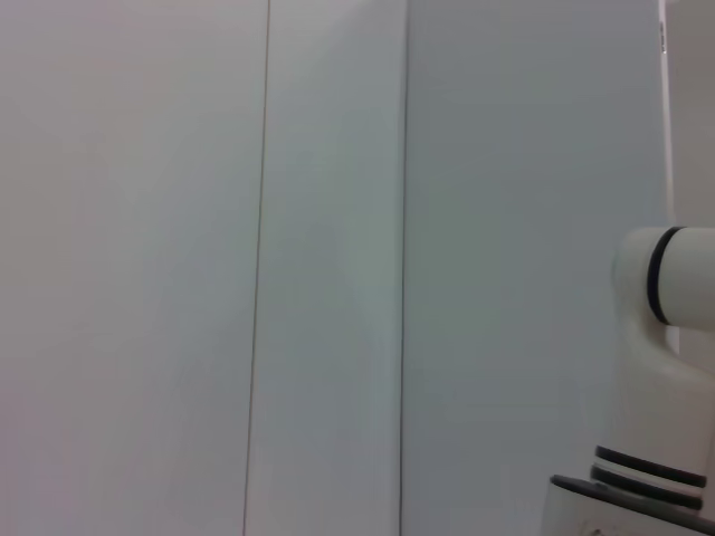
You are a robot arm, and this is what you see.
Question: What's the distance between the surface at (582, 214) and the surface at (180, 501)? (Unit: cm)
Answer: 66.6 cm

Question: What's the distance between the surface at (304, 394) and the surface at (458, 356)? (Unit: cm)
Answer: 29.4 cm

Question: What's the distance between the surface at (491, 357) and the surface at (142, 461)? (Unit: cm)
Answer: 55.6 cm

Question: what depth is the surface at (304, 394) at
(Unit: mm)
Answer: 831 mm

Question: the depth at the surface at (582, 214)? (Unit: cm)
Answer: 98.0 cm

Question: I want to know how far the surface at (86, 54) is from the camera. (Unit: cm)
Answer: 59.4 cm

